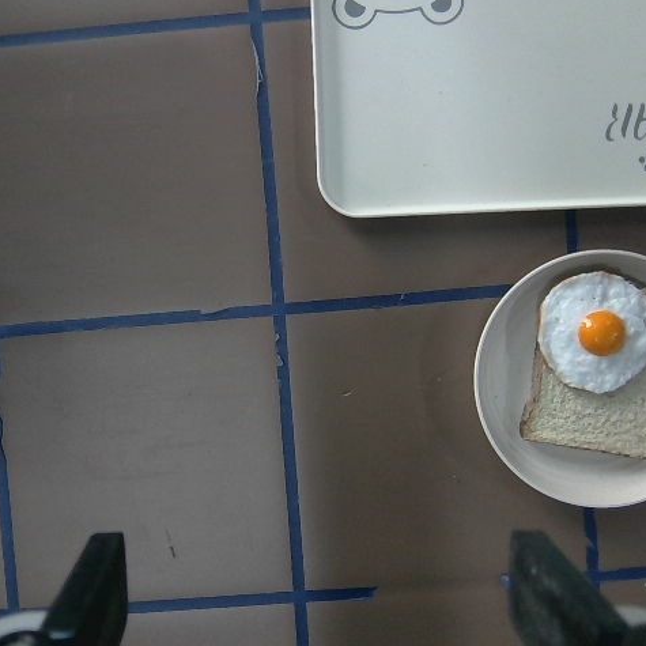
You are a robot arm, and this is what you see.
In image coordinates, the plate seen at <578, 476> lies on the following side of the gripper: right.
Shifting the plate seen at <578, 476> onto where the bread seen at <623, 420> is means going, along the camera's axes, 30 mm right, 46 mm up and 10 mm back.
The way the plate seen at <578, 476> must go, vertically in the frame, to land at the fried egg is up.
